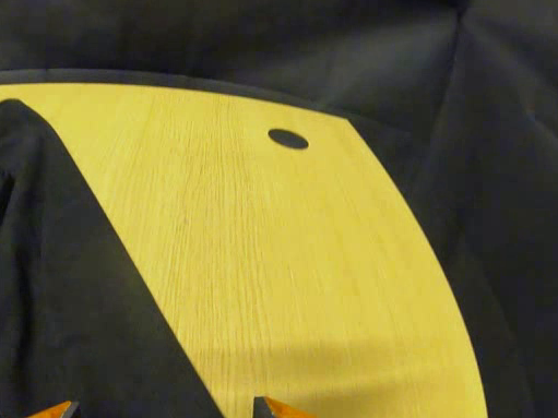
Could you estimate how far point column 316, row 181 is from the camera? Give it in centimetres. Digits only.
39.9
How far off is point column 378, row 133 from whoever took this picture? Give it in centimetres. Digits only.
88.8
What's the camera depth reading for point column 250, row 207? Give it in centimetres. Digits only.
32.1
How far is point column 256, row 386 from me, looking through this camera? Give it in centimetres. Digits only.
18.4
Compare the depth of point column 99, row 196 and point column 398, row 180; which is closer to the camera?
point column 99, row 196
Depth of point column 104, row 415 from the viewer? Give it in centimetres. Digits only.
14.0
